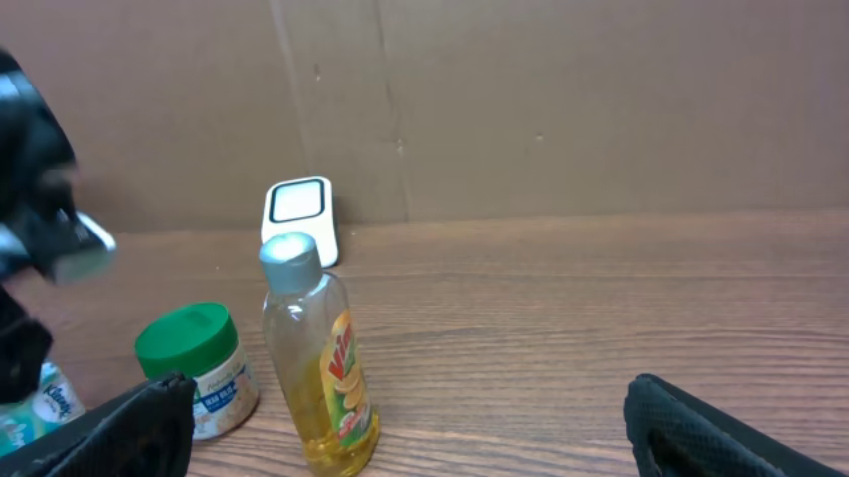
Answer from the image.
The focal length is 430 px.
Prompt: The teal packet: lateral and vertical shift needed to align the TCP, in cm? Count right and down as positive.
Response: (-26.7, 16.9)

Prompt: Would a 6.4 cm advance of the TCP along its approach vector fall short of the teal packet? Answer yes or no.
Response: yes

